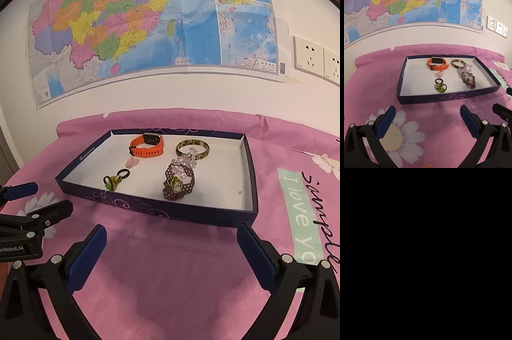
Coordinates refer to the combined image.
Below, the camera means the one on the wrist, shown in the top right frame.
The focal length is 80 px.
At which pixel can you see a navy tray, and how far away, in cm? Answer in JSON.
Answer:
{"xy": [453, 97], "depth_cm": 16.9}

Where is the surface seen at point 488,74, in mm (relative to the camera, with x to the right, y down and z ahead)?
(223, -36, 231)

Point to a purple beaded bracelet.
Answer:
[468,80]

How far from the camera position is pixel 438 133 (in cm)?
12.8

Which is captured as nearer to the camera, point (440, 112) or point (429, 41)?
point (440, 112)

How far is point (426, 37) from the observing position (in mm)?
331

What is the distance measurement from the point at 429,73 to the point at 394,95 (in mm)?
123

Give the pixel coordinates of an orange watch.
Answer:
[437,64]

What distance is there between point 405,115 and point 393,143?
0.068m

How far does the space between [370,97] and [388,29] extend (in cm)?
31.2

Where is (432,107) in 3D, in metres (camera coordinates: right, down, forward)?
(0.010, 0.052, 0.168)

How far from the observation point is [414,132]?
13.0 centimetres

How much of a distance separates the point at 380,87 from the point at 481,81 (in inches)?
12.82

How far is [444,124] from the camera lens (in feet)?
0.461

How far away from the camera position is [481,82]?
0.222m

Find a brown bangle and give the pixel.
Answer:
[458, 64]

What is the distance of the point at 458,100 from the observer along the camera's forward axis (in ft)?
0.589

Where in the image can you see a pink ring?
(440,74)

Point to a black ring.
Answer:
(438,81)

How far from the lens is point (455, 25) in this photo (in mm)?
290

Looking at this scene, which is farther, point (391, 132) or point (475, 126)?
point (391, 132)

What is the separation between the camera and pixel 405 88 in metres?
0.204

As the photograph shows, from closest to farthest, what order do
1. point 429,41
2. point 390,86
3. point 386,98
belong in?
point 386,98 < point 390,86 < point 429,41
